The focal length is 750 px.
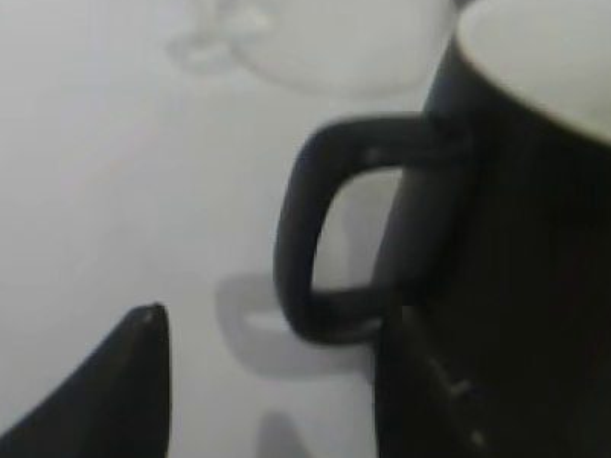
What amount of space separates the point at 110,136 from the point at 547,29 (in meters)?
0.150

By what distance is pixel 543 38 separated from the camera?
17.5 centimetres

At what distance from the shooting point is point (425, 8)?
0.296 m

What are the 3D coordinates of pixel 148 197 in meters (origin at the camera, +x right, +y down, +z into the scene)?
(-0.049, -0.010, 0.232)

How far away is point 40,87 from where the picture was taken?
27.9cm

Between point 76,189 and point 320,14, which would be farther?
point 320,14

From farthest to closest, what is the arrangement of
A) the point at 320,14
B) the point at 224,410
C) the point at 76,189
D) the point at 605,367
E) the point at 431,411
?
the point at 320,14 > the point at 76,189 > the point at 224,410 > the point at 605,367 > the point at 431,411

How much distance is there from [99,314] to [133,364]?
99 mm

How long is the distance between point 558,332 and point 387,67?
181 millimetres

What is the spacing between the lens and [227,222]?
22.7 centimetres

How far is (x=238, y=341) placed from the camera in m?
0.189

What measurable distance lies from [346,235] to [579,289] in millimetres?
103

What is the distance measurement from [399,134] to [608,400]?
0.192 ft

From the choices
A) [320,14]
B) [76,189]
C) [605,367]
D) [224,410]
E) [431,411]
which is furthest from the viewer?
[320,14]

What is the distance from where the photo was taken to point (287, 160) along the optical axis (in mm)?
259

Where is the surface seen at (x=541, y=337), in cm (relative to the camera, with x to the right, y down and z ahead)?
(4.2, 1.9, 14.0)

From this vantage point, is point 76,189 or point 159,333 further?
point 76,189

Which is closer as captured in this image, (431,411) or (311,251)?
(431,411)

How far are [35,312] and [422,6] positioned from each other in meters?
0.190

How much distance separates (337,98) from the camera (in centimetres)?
30.0

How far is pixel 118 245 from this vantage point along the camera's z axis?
212mm

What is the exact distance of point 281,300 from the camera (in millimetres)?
158

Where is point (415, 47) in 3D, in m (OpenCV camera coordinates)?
(0.045, -0.074, 0.303)
